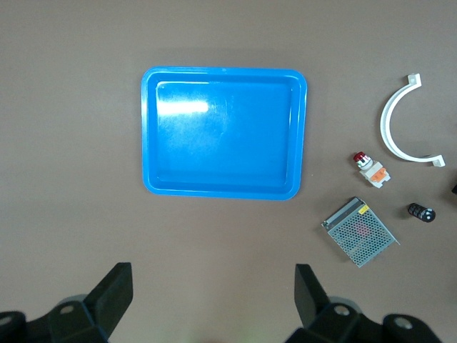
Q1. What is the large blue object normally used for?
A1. Holding or carrying things

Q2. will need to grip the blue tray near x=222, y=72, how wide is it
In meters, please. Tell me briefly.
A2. 0.335 m

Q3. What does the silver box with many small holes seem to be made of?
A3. Metal

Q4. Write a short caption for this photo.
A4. Tray and assorted parts on a plain surface

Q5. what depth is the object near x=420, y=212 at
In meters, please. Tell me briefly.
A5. It's 0.560 m away.

